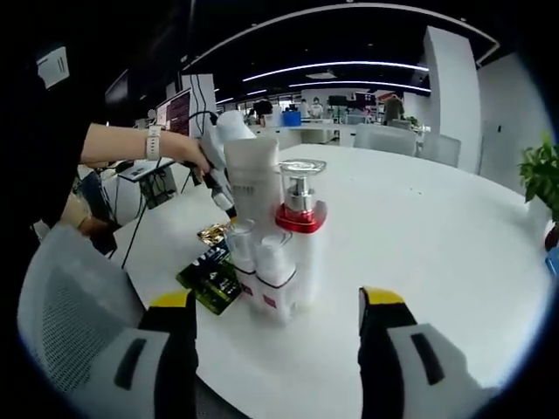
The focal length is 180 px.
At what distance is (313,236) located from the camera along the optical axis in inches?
5.47

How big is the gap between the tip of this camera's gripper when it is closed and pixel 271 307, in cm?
5.7

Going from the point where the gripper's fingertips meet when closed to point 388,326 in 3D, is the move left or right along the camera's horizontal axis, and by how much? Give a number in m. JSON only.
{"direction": "right", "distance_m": 0.041}

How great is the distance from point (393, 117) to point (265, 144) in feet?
11.951

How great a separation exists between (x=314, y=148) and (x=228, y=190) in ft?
2.699

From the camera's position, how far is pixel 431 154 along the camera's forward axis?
1.196m

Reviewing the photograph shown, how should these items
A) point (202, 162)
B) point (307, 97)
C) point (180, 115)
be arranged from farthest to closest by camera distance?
1. point (307, 97)
2. point (180, 115)
3. point (202, 162)

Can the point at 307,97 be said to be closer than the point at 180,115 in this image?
No

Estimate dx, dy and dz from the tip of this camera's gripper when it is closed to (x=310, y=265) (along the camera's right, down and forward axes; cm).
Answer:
(1.7, -0.7, 2.5)

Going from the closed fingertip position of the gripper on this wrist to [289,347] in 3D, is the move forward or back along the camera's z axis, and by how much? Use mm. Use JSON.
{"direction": "forward", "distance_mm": 25}

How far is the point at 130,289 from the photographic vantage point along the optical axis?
0.222m

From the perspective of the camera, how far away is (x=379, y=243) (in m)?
0.277

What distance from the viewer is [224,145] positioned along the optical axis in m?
0.159

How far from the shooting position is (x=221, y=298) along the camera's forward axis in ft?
0.697

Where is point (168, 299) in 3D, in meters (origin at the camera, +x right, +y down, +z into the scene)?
(-0.063, 0.051, 0.082)

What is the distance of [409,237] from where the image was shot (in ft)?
0.901

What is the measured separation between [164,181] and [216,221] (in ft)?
6.447

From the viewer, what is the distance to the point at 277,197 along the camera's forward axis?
0.153 metres

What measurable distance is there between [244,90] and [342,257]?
19.355 ft

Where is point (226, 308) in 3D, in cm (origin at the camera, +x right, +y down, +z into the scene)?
(-6.5, 12.4, 20.2)

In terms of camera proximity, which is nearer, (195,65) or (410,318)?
(410,318)

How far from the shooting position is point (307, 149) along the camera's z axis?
3.204ft

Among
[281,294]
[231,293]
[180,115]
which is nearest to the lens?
[281,294]

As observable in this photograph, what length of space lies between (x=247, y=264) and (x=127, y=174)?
63.4 cm

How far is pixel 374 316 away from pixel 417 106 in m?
5.636

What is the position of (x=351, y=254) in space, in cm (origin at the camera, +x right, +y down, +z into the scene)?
(11.5, 7.0, 26.7)
